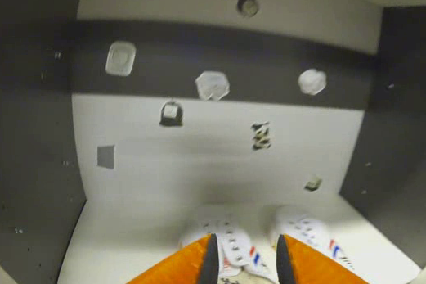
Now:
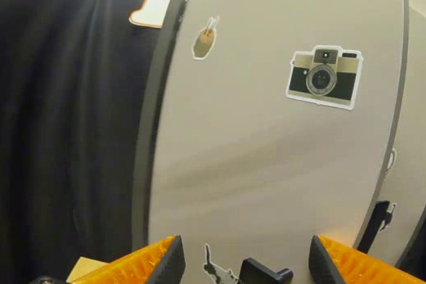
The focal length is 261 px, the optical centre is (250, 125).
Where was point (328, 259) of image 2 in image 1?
on the gripper
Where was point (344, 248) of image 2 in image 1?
moved
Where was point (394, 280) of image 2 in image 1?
on the gripper
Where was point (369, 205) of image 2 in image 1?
moved
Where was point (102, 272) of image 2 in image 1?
on the gripper
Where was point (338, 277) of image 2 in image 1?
on the gripper
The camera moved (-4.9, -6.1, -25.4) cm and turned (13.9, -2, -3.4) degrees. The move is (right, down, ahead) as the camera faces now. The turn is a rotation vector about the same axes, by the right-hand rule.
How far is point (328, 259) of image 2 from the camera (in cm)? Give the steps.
Match in image 1: it moves with the camera, so can't triangulate
Depth ≈ 11.1 cm
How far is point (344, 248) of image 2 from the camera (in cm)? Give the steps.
Match in image 1: it moved, so can't triangulate
Depth ≈ 11.9 cm
